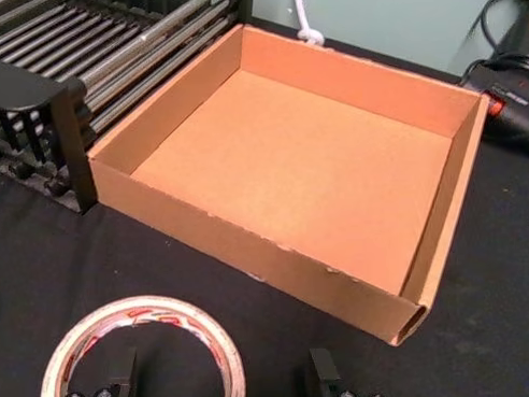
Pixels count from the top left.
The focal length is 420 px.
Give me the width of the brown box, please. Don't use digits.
Twenty centimetres.

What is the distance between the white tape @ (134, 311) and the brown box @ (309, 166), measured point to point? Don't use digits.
Sixteen centimetres.

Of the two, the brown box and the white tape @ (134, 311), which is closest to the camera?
The white tape.

